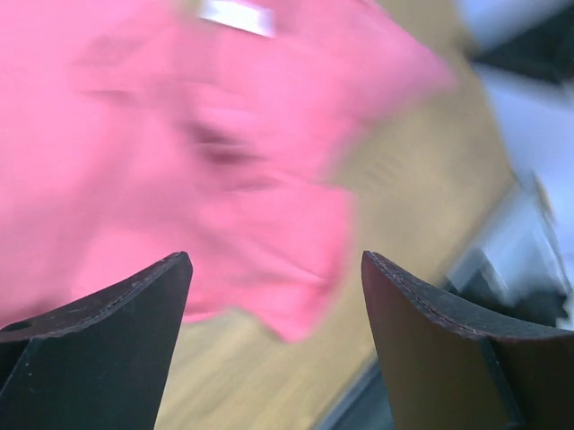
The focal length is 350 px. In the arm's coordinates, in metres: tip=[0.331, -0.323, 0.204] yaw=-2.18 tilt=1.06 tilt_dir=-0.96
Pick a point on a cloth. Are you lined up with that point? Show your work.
Cloth: pixel (164, 132)
Where the gripper would land, going straight down: (174, 252)
Error right in the picture: about -0.012 m
Error up in the picture: about 0.105 m
Picture right, in the arm's axes = (cos(yaw), sin(yaw)) = (cos(-2.18), sin(-2.18)) = (-0.572, -0.820)
Picture up, in the arm's axes = (-sin(yaw), cos(yaw)) = (0.820, -0.572)
Move = error right * picture right + error up * picture up = -0.012 * (-0.572, -0.820) + 0.105 * (0.820, -0.572) = (0.093, -0.050) m
Goal = tip + move = (0.331, -0.323) + (0.093, -0.050) = (0.424, -0.373) m
Distance to move = sqrt(0.093^2 + (-0.050)^2) = 0.106 m
Lined up (within 0.02 m)? 0.106 >= 0.02, so no
